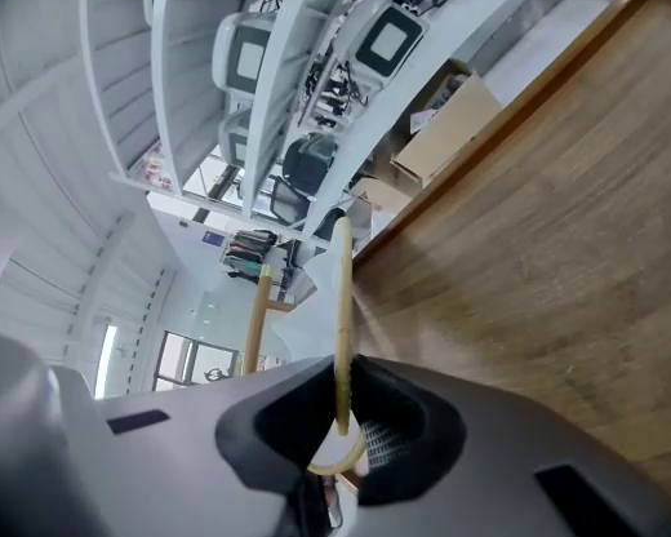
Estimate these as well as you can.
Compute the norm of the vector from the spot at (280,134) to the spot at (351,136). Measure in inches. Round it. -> 22 inches
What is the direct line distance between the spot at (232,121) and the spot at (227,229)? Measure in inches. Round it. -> 159 inches
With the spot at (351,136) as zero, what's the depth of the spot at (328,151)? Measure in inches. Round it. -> 7 inches
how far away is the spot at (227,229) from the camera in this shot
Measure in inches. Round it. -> 167 inches
